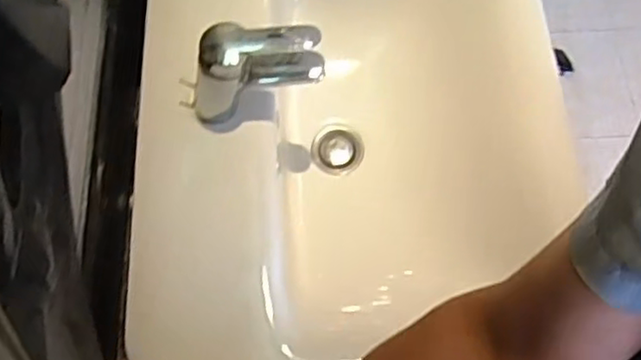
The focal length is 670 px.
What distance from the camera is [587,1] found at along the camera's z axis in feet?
5.557

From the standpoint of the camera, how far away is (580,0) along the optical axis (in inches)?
66.61

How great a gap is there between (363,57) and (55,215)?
49.8 cm

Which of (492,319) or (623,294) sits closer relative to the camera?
(623,294)

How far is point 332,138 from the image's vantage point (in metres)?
0.817

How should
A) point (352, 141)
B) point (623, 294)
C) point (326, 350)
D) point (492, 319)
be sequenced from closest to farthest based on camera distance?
point (623, 294)
point (492, 319)
point (326, 350)
point (352, 141)

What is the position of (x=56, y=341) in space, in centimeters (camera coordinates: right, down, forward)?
(-15.6, 9.5, 40.8)

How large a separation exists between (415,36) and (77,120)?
16.64 inches

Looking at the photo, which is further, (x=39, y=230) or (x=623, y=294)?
(x=39, y=230)

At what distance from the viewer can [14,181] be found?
1.247ft

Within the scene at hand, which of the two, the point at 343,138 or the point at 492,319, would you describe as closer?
the point at 492,319

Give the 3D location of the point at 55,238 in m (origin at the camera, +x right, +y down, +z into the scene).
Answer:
(-0.167, 0.036, 0.429)

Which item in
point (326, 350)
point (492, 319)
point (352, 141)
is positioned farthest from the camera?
point (352, 141)

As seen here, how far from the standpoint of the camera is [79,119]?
66.0 centimetres

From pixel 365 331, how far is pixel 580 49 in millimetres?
1276

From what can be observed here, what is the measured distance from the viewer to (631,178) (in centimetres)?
29.0

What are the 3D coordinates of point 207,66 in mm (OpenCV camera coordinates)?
(-100, -102, 591)

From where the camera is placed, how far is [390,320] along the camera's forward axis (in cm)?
65.8

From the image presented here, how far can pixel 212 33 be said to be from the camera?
0.590 metres

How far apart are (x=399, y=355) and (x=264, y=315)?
237mm

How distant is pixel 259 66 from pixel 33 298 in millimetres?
319

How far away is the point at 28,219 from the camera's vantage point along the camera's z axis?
397 millimetres

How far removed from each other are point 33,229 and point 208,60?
23.7 centimetres
